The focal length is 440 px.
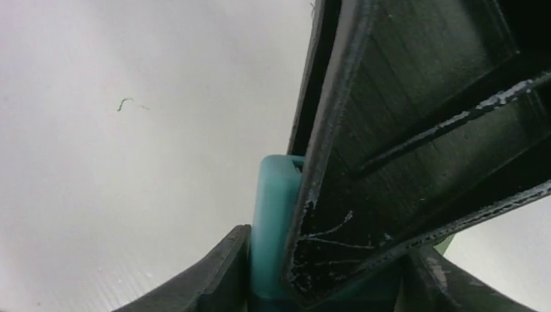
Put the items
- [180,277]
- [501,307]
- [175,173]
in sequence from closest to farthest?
[501,307] < [180,277] < [175,173]

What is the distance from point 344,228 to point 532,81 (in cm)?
5.1

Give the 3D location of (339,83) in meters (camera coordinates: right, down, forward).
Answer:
(0.013, -0.014, 0.086)

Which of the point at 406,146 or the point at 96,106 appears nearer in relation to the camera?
the point at 406,146

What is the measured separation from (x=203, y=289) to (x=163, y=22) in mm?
232

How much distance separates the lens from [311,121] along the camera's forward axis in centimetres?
12.4

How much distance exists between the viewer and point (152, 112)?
27.6cm

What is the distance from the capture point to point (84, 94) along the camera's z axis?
10.79 inches

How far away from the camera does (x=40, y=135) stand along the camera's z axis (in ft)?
0.88

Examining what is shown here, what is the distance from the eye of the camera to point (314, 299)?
4.19 inches

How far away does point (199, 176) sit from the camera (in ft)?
0.89

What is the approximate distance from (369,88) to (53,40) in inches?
9.72

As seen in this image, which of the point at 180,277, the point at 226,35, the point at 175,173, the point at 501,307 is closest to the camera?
the point at 501,307

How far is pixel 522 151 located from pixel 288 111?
0.20 meters

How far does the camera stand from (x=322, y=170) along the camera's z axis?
95 mm

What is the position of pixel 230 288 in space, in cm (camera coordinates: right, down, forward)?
(-1.0, 3.2, 10.4)

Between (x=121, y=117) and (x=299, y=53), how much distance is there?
4.63 inches

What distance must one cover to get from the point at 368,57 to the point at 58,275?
0.23 meters

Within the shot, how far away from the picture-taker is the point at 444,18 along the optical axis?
0.09 m

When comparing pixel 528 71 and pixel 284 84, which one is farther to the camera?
pixel 284 84

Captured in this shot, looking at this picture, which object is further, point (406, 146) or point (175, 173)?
point (175, 173)

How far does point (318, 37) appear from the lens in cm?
11.8

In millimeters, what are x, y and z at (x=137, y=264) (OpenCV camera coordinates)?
(-78, 62, 257)
